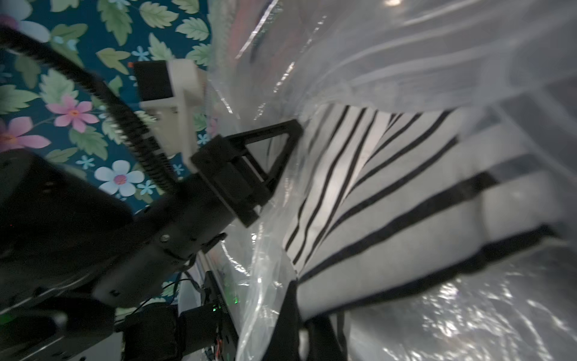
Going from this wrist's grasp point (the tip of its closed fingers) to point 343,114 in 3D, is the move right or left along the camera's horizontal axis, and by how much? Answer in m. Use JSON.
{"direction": "right", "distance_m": 0.042}

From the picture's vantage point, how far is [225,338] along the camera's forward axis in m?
0.351

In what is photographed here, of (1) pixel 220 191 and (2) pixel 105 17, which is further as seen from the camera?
(2) pixel 105 17

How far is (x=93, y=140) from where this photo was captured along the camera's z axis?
1.512 ft

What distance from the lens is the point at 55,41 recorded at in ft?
1.277

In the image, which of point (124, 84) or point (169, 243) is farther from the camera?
point (124, 84)

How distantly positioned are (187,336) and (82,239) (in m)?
0.313

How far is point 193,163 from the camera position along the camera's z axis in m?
0.142

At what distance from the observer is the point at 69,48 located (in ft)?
1.319

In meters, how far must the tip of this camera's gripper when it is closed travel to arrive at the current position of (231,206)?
0.078

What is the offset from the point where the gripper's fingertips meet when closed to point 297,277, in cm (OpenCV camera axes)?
(0.2, 5.2, 12.8)

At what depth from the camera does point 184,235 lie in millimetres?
154

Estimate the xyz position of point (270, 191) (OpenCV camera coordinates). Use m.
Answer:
(-0.022, 0.012, 0.179)

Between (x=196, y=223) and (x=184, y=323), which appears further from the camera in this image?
(x=184, y=323)

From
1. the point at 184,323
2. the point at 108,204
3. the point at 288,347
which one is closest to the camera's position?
the point at 288,347

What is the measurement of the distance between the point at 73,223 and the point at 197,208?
0.218 feet

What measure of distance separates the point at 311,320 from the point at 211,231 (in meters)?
0.120

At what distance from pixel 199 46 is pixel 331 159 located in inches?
20.84

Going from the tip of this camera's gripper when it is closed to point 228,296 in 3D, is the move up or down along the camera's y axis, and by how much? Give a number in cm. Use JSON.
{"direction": "down", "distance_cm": 15.0}

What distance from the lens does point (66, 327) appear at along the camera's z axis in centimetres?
12.8

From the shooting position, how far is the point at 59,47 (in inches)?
15.47

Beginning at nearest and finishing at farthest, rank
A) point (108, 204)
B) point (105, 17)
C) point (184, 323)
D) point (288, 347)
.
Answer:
point (288, 347) < point (108, 204) < point (184, 323) < point (105, 17)

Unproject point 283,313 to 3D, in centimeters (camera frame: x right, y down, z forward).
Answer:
(-0.4, 4.7, 7.5)

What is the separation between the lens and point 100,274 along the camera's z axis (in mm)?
132

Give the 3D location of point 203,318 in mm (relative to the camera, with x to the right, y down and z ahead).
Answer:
(-164, 237, 363)

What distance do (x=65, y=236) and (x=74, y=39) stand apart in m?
0.513

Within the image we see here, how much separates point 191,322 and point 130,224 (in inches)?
11.75
